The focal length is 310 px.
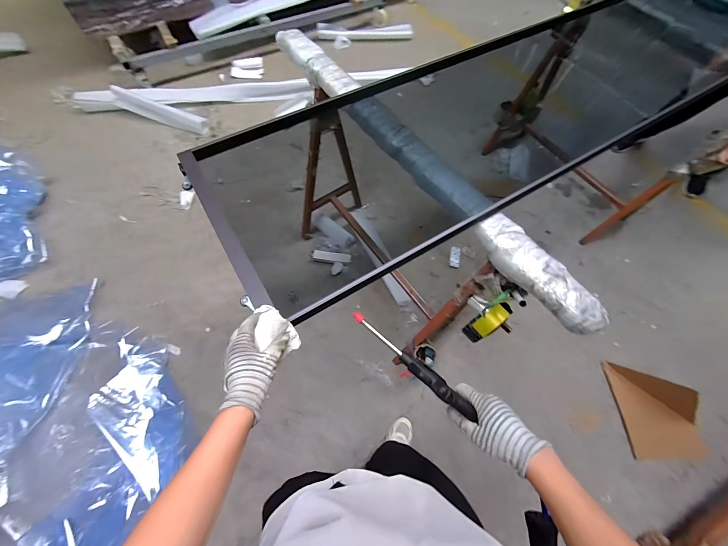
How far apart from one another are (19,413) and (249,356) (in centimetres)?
144.8

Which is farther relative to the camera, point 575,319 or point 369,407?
point 369,407

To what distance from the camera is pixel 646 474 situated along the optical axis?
4.198 ft

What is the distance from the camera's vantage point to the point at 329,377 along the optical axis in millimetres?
1379

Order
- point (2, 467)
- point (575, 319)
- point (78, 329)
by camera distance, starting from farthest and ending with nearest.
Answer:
point (78, 329) > point (2, 467) > point (575, 319)

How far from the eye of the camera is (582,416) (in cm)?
131.6

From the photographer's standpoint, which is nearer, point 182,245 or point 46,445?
point 46,445

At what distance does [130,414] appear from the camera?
1213mm

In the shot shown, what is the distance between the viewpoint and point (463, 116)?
2262 mm

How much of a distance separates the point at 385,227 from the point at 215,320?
3.336 feet

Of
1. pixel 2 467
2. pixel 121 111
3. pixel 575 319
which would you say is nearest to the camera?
pixel 575 319

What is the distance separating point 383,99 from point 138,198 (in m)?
1.728

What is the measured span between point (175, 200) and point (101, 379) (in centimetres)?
97.2

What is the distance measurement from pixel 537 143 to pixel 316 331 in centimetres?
174.5

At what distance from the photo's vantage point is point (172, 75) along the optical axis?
87.25 inches

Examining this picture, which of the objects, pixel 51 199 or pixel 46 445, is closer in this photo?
pixel 46 445

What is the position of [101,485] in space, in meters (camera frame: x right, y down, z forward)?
(-0.907, 0.734, 1.074)

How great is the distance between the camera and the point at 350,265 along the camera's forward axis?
1613mm

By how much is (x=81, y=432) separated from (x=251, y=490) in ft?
2.449

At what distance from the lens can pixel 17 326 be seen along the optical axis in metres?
1.396

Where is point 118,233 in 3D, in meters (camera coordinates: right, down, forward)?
(-1.332, -0.214, 1.689)

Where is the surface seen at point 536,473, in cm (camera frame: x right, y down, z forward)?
(21.8, 25.4, 39.4)

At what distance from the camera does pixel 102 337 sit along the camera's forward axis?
1.456 meters
